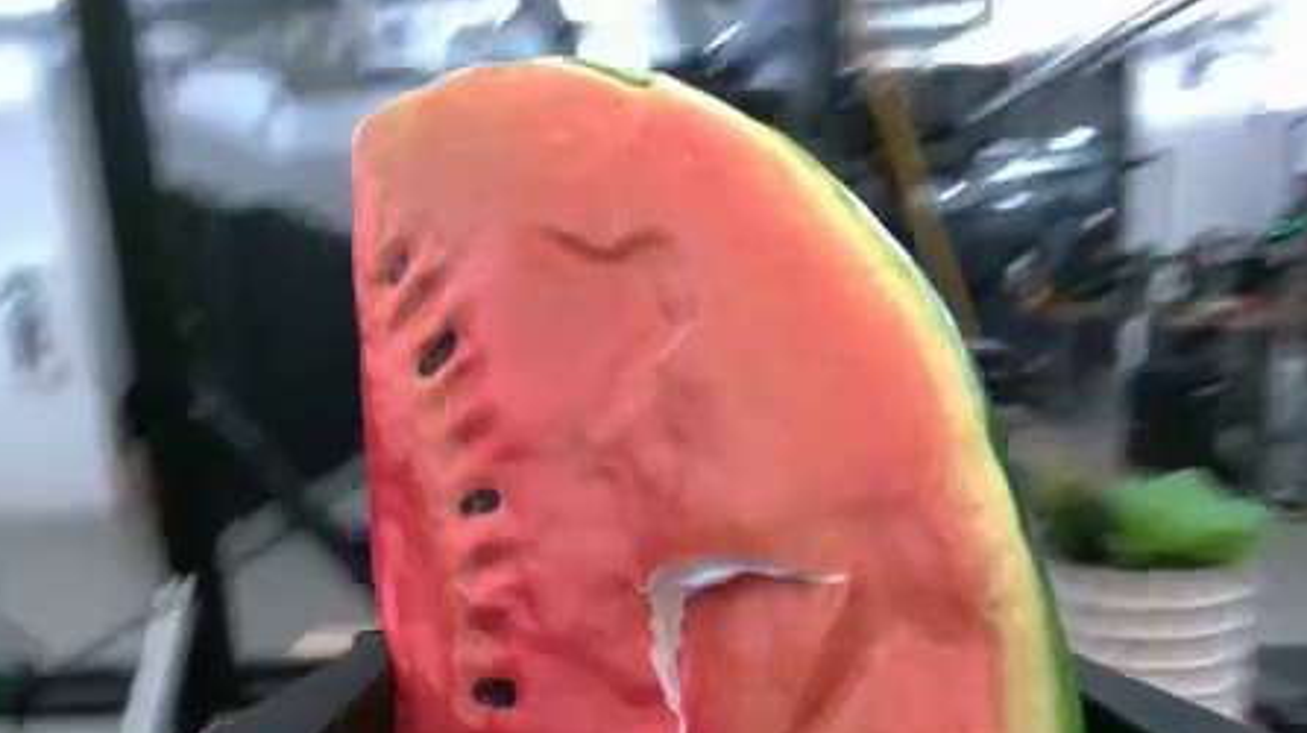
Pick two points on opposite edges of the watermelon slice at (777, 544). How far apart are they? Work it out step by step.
Physical span ≈ 6.1 cm
Edge pixels: (375, 556), (1023, 538)
Span in the image = sqrt((1023 - 375)^2 + (556 - 538)^2) = 648 px
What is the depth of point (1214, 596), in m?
0.521
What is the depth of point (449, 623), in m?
0.090
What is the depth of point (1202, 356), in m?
4.623
